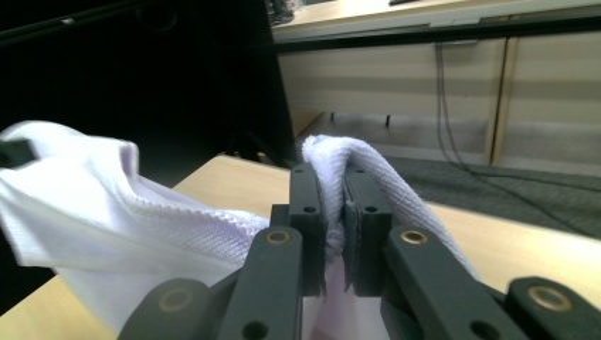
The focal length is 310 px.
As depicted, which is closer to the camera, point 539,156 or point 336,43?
point 336,43

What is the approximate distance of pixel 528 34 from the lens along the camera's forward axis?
2.749ft

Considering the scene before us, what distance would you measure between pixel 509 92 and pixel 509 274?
1.169 meters

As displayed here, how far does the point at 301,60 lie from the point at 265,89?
1.298 ft

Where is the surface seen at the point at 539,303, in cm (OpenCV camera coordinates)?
(4.2, 2.3, 5.3)

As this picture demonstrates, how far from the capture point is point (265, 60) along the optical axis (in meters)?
1.286

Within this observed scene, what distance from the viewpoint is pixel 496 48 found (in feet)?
3.852

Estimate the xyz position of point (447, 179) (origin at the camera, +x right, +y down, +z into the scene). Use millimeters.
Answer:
(714, 47, 1490)

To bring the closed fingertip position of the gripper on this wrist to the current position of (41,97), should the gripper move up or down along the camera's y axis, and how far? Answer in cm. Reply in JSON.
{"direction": "up", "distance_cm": 21.8}

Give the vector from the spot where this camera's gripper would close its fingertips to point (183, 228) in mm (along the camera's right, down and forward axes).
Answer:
(-67, 23, 42)

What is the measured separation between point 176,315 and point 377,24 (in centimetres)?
139.9

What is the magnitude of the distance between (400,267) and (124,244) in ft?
0.516

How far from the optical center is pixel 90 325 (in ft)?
1.442

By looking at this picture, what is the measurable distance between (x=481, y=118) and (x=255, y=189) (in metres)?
1.199

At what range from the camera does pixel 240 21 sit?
121.2 centimetres

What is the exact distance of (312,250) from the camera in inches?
3.16

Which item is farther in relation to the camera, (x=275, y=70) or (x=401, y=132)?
(x=401, y=132)

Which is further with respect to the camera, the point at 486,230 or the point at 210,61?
the point at 210,61

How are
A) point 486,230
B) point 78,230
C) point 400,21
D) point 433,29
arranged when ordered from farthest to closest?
1. point 400,21
2. point 433,29
3. point 486,230
4. point 78,230

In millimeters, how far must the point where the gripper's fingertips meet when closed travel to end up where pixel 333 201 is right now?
17

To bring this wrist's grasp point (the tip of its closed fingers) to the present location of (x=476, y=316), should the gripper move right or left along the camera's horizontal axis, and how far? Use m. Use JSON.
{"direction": "right", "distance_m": 0.020}

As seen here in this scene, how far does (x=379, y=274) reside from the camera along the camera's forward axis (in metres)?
0.081

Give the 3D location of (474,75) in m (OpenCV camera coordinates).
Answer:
(0.723, -0.390, 1.272)

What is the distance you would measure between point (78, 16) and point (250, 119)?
71.3 centimetres

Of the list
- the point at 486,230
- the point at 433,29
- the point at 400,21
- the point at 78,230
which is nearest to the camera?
the point at 78,230

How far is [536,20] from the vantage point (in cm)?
82.3

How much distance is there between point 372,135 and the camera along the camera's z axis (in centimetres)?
193.7
